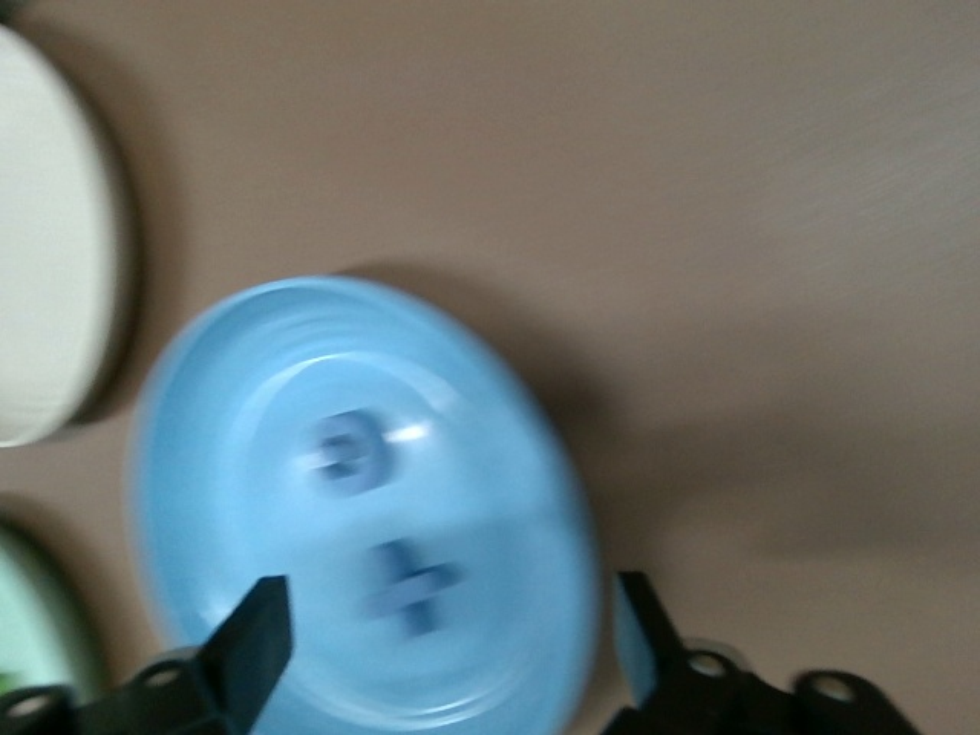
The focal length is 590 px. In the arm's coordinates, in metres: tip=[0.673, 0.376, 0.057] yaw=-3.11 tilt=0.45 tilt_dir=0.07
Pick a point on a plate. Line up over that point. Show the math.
Plate: pixel (334, 440)
Spot straight below the gripper: (514, 530)
Error right in the picture: about -0.073 m
Error up in the picture: about 0.025 m
Picture right, in the arm's axes = (cos(yaw), sin(yaw)) = (cos(-3.11), sin(-3.11)) = (-1.000, -0.032)
Picture up, in the arm's axes = (-sin(yaw), cos(yaw)) = (0.032, -1.000)
Move = error right * picture right + error up * picture up = -0.073 * (-1.000, -0.032) + 0.025 * (0.032, -1.000) = (0.074, -0.023) m
New position = tip + move = (0.673, 0.376) + (0.074, -0.023) = (0.747, 0.353) m
Length of the move = sqrt(0.074^2 + (-0.023)^2) = 0.077 m
Lined up before the move (within 0.02 m)? 0.077 >= 0.02, so no
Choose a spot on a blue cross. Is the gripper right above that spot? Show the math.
Blue cross: pixel (414, 582)
Spot straight below the gripper: (514, 530)
Error right in the picture: about -0.040 m
Error up in the picture: about -0.026 m
Picture right, in the arm's axes = (cos(yaw), sin(yaw)) = (cos(-3.11), sin(-3.11)) = (-1.000, -0.032)
Picture up, in the arm's axes = (-sin(yaw), cos(yaw)) = (0.032, -1.000)
Move = error right * picture right + error up * picture up = -0.040 * (-1.000, -0.032) + (-0.026) * (0.032, -1.000) = (0.039, 0.027) m
New position = tip + move = (0.673, 0.376) + (0.039, 0.027) = (0.712, 0.403) m
Length of the move = sqrt(0.039^2 + 0.027^2) = 0.047 m
Lined up (within 0.02 m)? 0.047 >= 0.02, so no
